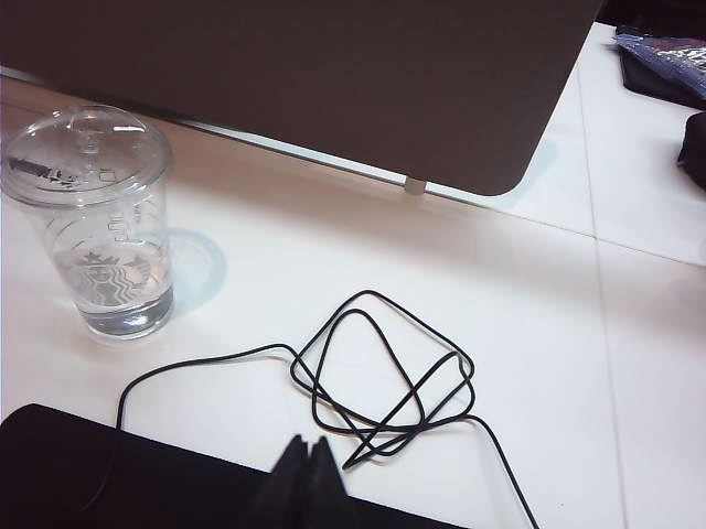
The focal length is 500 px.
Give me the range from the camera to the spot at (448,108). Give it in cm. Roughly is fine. 45 cm.
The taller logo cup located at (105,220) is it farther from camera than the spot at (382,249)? No.
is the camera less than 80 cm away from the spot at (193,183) Yes.
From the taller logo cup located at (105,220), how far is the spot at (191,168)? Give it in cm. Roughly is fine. 26 cm.
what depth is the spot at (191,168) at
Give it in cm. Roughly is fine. 53 cm.
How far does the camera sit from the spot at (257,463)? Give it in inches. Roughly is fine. 13 in.
